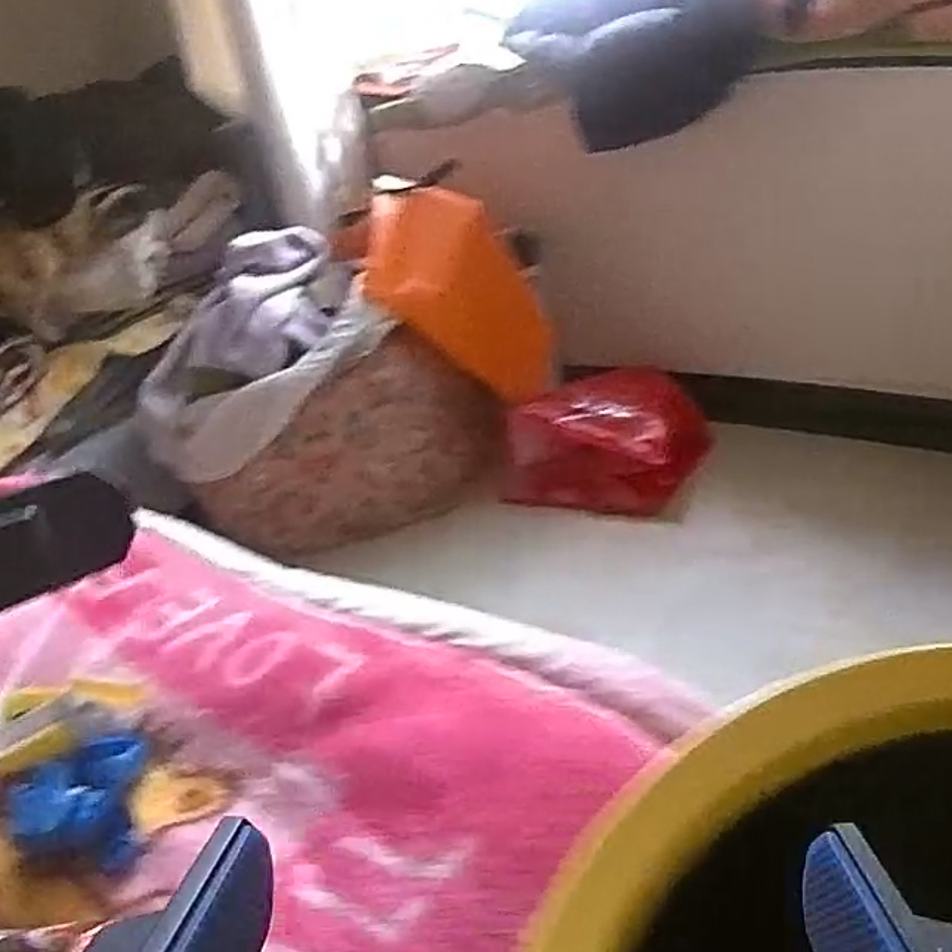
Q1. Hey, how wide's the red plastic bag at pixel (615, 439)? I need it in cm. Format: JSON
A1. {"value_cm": 35.9}

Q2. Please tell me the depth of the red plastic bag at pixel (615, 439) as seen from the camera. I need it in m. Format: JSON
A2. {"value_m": 1.492}

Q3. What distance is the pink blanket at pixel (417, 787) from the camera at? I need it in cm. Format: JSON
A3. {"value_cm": 34.7}

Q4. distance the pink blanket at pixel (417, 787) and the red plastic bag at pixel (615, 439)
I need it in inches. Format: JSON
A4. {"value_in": 47.6}

